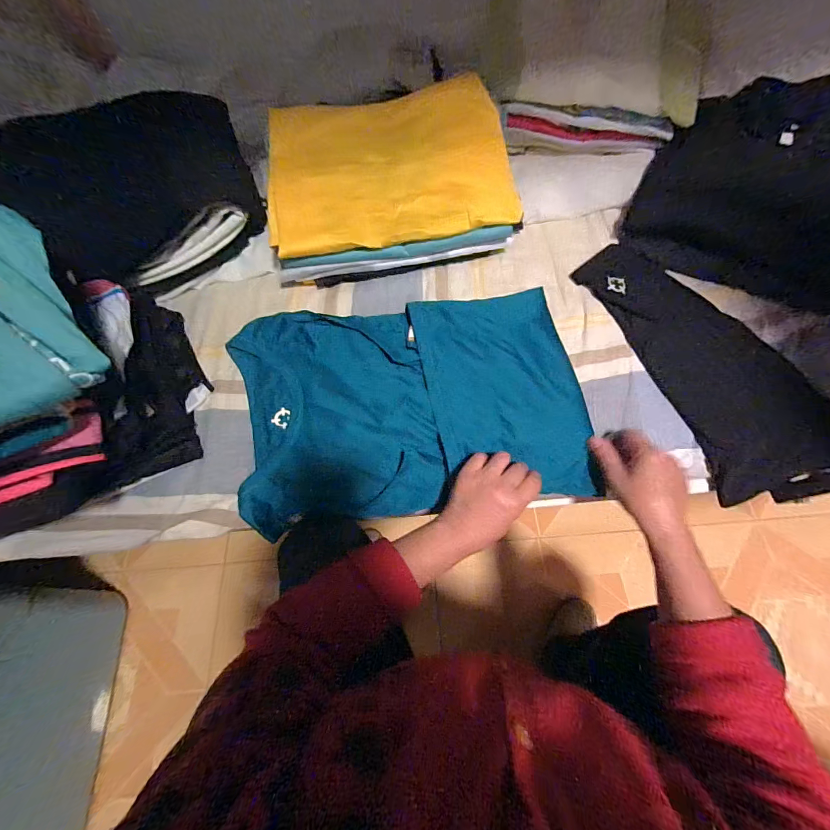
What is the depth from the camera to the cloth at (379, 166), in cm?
50.6
